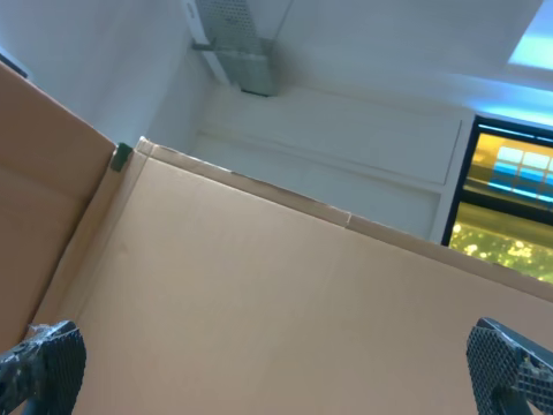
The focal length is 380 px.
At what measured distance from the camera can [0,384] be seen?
2.64 inches

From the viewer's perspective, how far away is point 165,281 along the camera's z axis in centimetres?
78.0

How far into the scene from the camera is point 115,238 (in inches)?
32.01

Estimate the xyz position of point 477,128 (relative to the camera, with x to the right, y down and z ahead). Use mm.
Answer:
(1405, -552, 2590)

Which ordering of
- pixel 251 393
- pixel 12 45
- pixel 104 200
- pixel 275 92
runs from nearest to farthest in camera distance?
1. pixel 251 393
2. pixel 104 200
3. pixel 12 45
4. pixel 275 92

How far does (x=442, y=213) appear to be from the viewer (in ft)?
8.046

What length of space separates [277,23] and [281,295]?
7.512 feet

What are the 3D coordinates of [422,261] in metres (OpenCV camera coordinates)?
(0.294, 0.108, 0.751)

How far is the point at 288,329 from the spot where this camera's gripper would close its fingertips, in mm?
670

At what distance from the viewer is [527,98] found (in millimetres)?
2248

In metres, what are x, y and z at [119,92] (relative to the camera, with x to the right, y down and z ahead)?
(-1.039, -0.758, 2.466)

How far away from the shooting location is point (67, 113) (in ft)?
2.177

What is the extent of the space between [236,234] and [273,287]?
136 millimetres

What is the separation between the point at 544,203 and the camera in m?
2.444

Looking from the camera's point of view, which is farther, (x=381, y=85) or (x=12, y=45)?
(x=381, y=85)

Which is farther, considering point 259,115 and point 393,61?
point 259,115

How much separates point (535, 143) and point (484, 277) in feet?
7.631

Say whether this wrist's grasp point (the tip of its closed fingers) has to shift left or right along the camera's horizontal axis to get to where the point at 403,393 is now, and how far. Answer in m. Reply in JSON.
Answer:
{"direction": "right", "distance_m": 0.234}

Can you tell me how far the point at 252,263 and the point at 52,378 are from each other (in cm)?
69.9

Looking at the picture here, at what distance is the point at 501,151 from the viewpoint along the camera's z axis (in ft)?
8.433

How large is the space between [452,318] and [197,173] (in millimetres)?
604

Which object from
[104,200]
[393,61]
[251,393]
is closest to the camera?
[251,393]

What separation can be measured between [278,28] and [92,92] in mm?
1279

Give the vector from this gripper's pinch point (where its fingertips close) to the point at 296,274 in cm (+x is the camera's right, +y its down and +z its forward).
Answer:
(4.1, 10.3, 66.7)

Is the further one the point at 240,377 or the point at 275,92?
the point at 275,92

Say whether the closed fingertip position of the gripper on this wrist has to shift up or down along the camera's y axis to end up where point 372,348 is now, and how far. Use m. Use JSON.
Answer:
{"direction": "down", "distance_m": 0.235}

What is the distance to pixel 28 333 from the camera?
0.723 metres
